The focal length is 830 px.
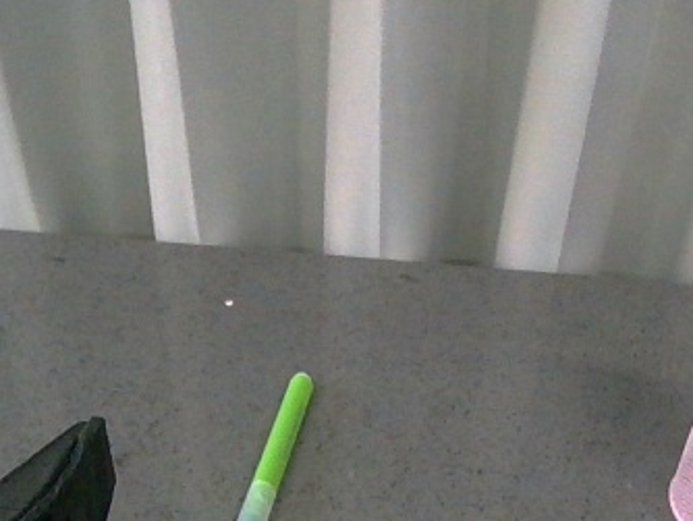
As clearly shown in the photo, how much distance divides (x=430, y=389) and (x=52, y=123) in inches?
15.12

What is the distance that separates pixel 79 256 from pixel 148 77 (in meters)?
0.160

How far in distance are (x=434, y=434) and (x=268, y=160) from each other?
29.2cm

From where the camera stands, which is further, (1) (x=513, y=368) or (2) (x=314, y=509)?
(1) (x=513, y=368)

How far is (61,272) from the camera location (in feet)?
2.154

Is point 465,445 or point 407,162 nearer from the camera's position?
point 465,445

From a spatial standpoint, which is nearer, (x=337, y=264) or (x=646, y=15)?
(x=646, y=15)

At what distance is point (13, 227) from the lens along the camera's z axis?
719 mm

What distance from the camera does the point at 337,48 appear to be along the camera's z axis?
1.996ft

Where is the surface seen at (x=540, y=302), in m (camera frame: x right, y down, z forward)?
(0.151, 0.032, 0.641)

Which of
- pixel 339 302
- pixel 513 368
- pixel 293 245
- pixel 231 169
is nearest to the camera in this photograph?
pixel 513 368

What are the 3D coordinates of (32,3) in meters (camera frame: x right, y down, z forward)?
(-0.237, -0.194, 0.633)

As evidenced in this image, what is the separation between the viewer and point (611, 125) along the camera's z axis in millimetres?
617

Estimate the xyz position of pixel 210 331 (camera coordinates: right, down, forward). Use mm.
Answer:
(-97, 51, 594)

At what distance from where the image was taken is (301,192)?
715mm

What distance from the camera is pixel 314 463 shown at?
48.1cm

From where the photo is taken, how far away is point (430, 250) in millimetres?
702

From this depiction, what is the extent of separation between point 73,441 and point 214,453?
1.337 feet

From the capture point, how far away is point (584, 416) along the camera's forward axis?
0.523 m

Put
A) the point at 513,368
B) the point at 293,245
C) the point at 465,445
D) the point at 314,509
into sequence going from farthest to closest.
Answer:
1. the point at 293,245
2. the point at 513,368
3. the point at 465,445
4. the point at 314,509

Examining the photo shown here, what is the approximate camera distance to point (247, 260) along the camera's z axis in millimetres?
681

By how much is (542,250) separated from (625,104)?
0.132 m

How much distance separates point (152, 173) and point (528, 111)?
30.1cm
